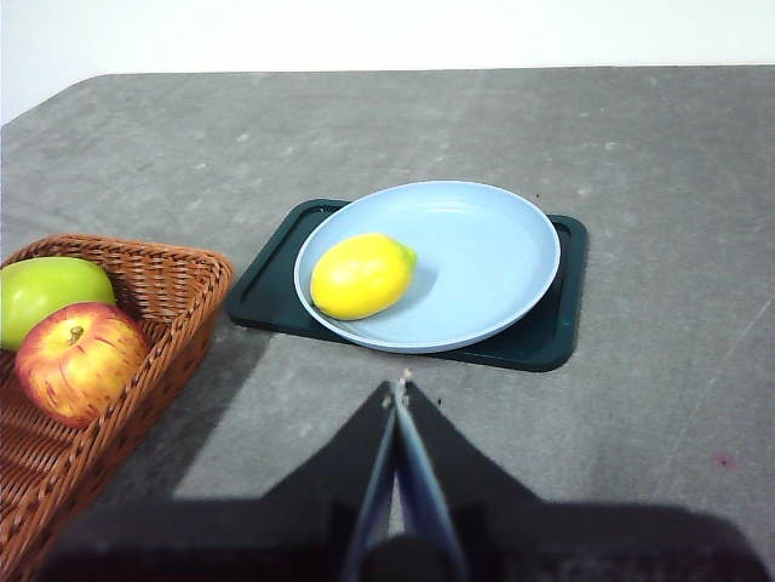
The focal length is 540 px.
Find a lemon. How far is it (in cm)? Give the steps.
Position in the image: (361, 274)
Endpoints: (311, 276), (412, 276)
Apparent size = 412 - 311 = 101 px
Actual size ≈ 7.0 cm
Depth = focal length × actual size / apparent size = 540 × 7.0 / 101 = 37.4 cm
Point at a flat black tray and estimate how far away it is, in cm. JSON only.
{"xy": [551, 334], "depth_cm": 37.0}
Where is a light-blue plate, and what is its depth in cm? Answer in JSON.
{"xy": [497, 255], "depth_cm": 42.7}
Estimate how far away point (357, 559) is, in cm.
7.9
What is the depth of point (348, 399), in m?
0.36
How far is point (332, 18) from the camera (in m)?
0.75
